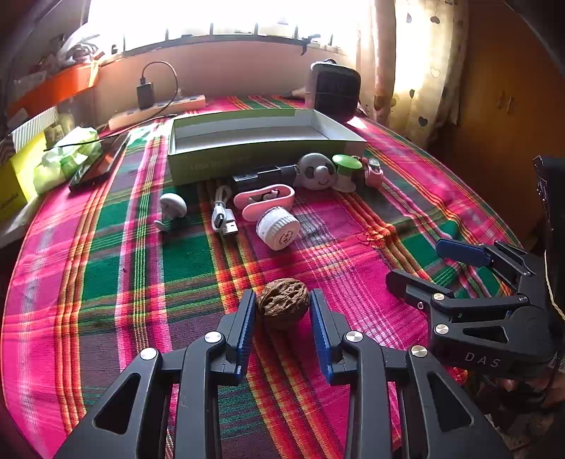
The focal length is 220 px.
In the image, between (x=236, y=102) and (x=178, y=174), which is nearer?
(x=178, y=174)

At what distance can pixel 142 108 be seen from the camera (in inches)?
15.01

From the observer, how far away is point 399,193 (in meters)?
0.24

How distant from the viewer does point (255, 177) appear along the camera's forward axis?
0.19 m

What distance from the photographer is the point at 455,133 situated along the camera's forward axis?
71.1 centimetres

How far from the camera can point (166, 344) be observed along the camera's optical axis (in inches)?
4.04

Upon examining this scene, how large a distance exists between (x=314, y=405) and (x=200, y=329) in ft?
0.25

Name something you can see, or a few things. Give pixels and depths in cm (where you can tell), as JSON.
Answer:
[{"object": "phone", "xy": [100, 162]}, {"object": "panda toy", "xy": [315, 171], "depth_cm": 20.7}, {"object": "brown walnut", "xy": [282, 299], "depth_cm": 10.6}, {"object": "white jar", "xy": [278, 227], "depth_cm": 14.1}, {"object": "open green box", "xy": [261, 141]}, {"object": "USB cable", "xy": [224, 215]}]

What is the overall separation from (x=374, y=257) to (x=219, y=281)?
0.389ft

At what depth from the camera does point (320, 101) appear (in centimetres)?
37.5

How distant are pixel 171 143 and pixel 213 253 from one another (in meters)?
0.15

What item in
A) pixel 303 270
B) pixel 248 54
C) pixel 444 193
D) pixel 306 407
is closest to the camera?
pixel 306 407

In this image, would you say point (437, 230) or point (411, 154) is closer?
point (437, 230)

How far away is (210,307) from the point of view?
0.12 m

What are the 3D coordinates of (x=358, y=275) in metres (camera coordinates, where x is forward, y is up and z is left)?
(0.150, -0.026, -0.055)

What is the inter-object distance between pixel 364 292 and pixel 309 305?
0.05 metres

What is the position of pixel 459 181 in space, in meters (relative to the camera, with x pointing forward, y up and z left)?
(0.326, 0.121, -0.367)

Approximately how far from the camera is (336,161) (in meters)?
0.21
